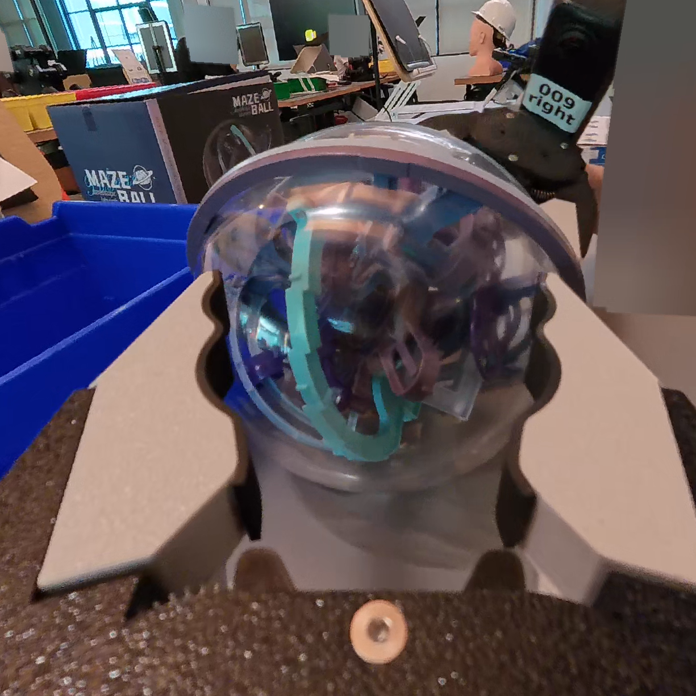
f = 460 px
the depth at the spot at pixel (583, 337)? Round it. 10 cm
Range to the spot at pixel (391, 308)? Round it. 14 cm
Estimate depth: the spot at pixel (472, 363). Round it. 14 cm
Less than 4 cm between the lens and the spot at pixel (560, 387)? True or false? False
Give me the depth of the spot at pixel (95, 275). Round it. 39 cm
